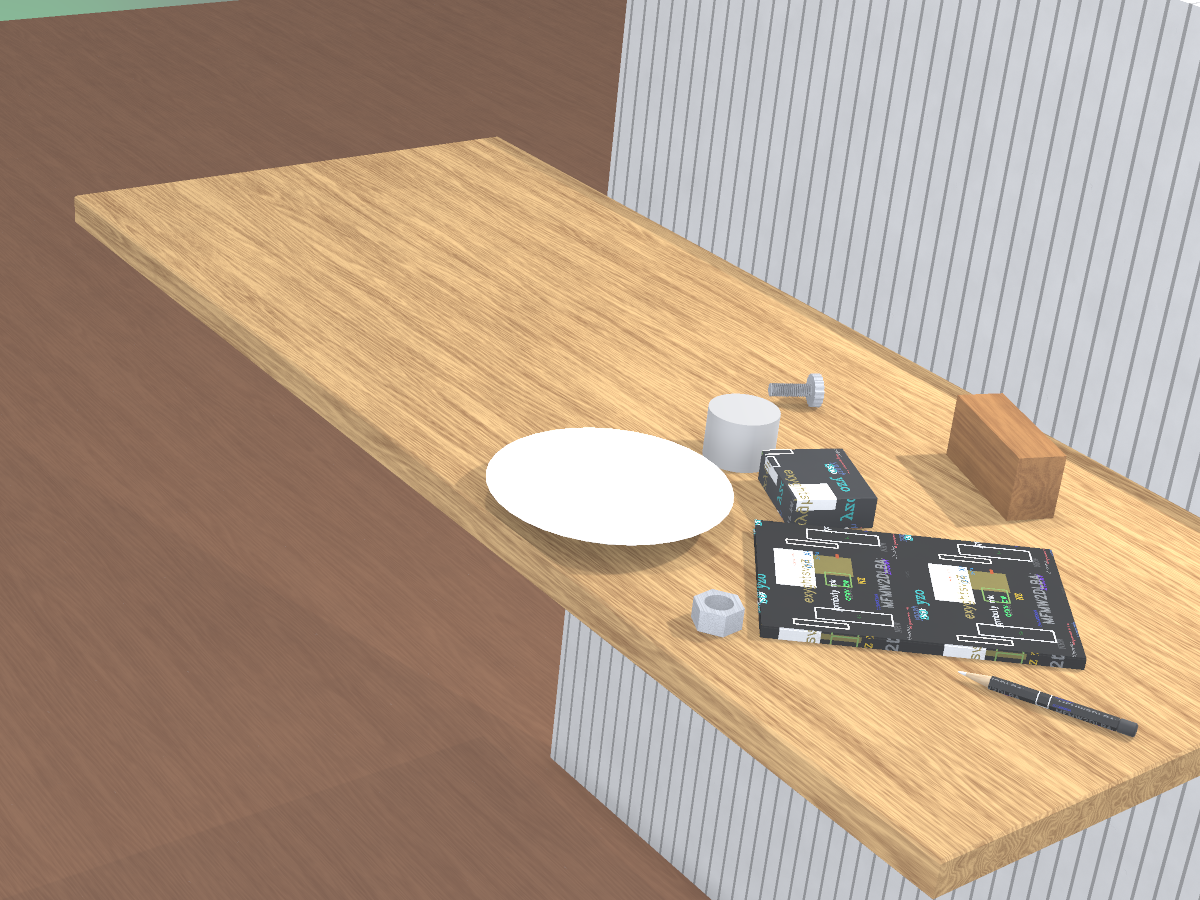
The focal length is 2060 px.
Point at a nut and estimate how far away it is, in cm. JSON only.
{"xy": [717, 613], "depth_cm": 141.8}
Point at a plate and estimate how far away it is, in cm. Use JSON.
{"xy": [609, 486], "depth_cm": 159.9}
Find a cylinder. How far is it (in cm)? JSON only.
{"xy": [740, 431], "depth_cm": 163.4}
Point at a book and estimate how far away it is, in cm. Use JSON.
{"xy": [913, 595], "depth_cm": 148.2}
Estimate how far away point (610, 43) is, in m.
6.150
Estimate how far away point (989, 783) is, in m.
1.297
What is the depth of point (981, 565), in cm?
153.1
